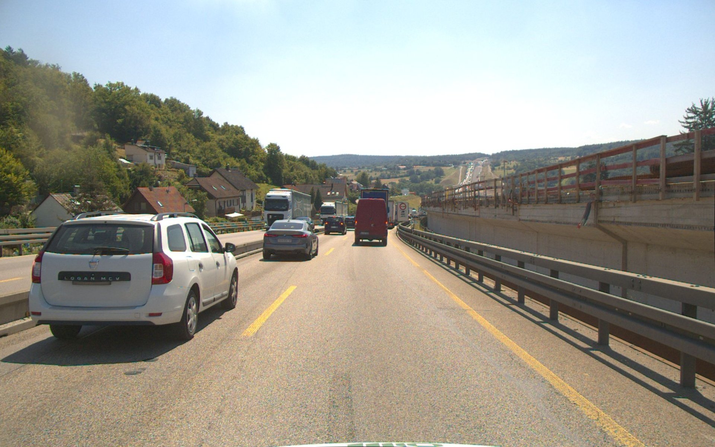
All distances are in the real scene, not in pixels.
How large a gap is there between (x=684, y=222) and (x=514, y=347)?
35.5 ft

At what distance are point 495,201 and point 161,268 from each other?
3112 cm

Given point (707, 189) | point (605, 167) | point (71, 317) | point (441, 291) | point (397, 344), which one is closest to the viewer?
point (71, 317)

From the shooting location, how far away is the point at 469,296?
1243 cm

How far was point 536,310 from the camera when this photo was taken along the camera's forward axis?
10.7m

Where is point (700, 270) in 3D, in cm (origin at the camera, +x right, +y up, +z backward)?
(962, -140, -1718)

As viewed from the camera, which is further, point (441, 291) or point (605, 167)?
point (605, 167)

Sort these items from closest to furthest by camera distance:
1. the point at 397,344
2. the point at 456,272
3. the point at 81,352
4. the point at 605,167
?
the point at 81,352 < the point at 397,344 < the point at 456,272 < the point at 605,167

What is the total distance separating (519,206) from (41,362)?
2737cm

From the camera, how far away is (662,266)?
1925 cm

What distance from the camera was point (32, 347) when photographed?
707 centimetres

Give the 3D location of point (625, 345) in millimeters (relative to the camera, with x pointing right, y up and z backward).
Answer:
(3633, -1661, -8339)

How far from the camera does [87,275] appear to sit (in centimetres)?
611

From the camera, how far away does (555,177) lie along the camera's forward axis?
2567 cm

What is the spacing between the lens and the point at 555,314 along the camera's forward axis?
982cm

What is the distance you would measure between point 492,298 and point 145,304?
7.76 meters

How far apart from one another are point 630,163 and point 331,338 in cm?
1432

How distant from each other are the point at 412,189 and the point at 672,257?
47.1 metres

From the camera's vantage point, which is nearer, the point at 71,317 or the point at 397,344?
the point at 71,317

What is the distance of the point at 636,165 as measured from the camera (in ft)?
59.7

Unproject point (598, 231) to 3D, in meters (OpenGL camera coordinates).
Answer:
(8.58, -0.39, -21.89)

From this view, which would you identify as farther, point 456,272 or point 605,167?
point 605,167

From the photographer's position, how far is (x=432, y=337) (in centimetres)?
792
